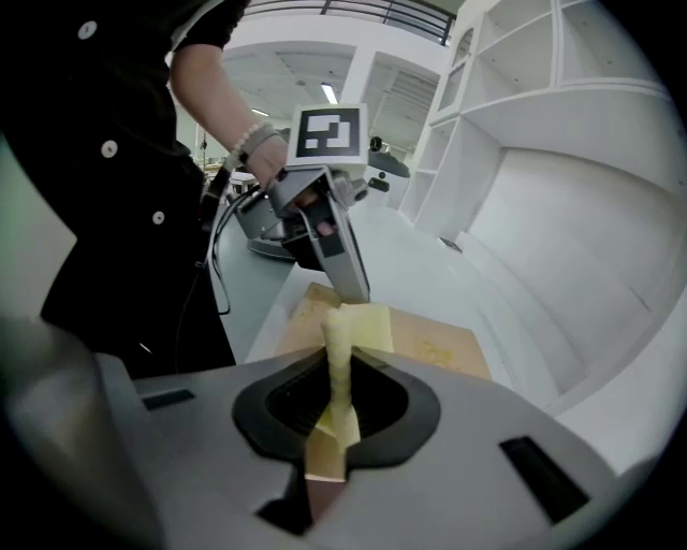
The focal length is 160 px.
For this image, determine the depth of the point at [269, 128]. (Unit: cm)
Around 14 centimetres
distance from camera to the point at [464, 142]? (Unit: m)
Around 0.43 metres
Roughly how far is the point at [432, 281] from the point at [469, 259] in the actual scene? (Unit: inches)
Around 15 inches
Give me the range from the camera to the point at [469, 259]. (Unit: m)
Around 0.56 metres
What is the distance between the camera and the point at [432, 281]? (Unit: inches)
Around 13 inches
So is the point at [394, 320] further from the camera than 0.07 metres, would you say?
Yes
